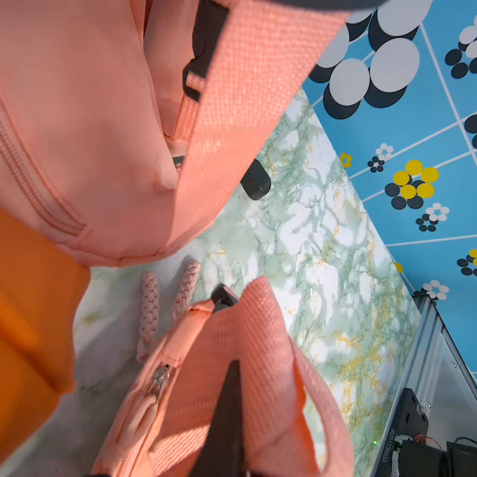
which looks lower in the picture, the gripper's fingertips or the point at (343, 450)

The point at (343, 450).

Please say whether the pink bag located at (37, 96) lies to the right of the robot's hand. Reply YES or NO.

NO

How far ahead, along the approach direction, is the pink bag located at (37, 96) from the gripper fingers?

About 3.4 inches.

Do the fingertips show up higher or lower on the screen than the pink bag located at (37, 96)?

Lower.

